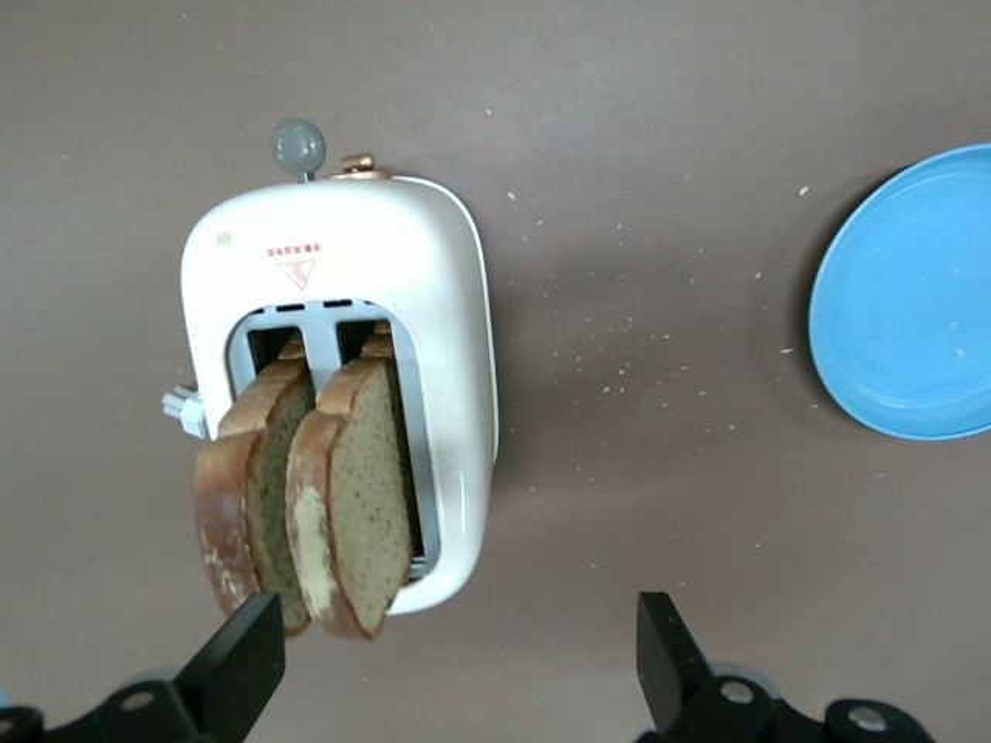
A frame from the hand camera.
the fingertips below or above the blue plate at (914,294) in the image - Below
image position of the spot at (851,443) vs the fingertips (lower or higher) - Higher
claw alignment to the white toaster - Left by 1 cm, up by 8 cm
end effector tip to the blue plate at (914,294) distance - 41 cm
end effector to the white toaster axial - 12 cm
